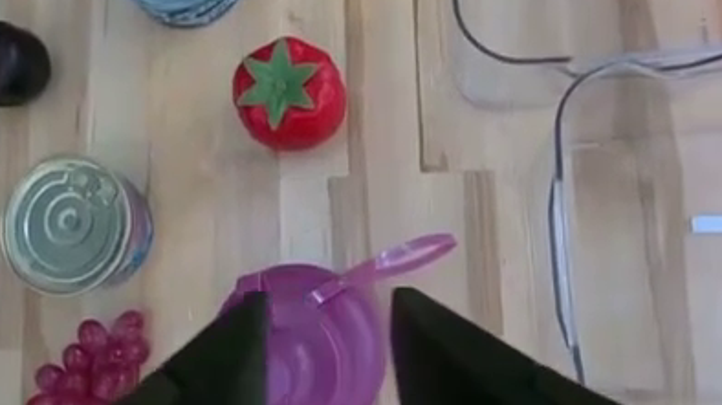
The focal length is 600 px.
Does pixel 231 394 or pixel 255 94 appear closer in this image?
pixel 231 394

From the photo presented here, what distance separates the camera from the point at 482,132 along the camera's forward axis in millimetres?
374

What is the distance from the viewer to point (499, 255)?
36.3 cm

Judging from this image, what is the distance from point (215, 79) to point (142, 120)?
5.6 centimetres

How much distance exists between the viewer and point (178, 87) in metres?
0.389

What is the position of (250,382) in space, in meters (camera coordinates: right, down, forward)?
(-0.015, 0.024, 0.079)

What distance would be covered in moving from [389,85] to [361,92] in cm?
1.8

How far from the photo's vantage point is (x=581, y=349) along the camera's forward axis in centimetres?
35.3

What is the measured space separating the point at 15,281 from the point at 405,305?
0.368 meters

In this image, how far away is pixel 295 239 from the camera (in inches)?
14.60

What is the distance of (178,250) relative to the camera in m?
0.374

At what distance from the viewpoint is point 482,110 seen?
0.376 meters

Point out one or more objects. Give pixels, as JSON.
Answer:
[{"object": "purple bottle", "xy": [316, 350]}]

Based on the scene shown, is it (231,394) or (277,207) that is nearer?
(231,394)

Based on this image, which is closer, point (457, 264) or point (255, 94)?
point (255, 94)

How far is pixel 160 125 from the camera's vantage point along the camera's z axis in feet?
1.266

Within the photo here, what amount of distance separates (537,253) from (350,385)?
0.613 feet

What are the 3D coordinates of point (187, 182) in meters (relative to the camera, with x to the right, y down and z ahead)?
(-0.113, -0.013, 0.379)
